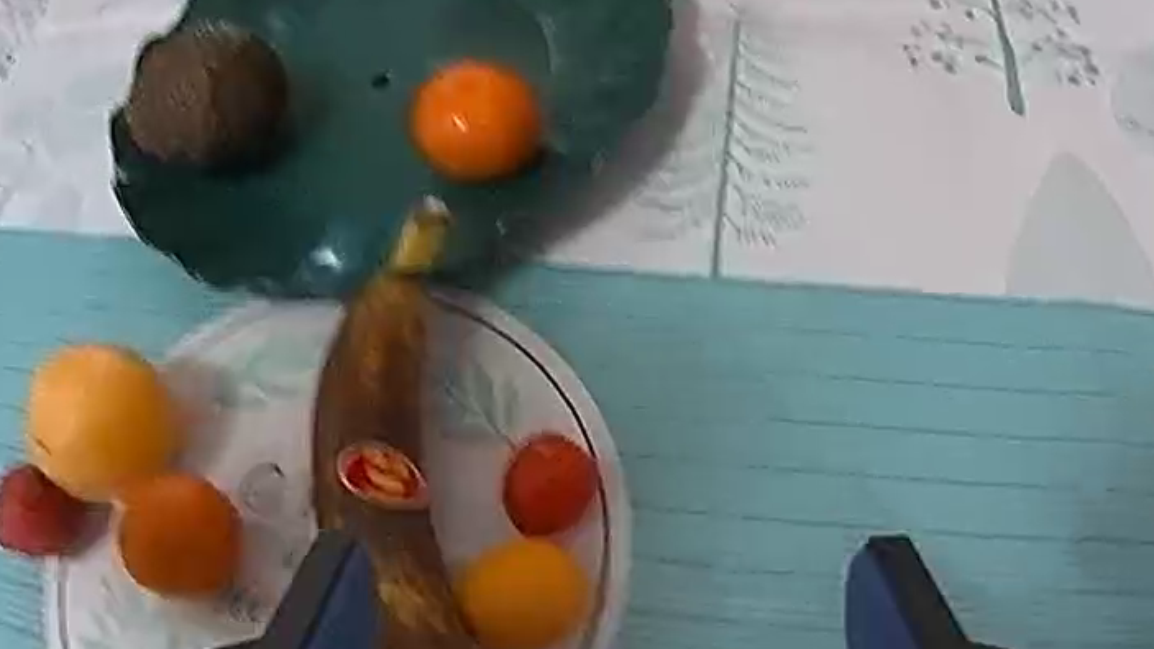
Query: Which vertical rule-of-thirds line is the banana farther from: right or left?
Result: right
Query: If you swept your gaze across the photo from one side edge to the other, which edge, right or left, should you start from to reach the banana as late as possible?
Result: right
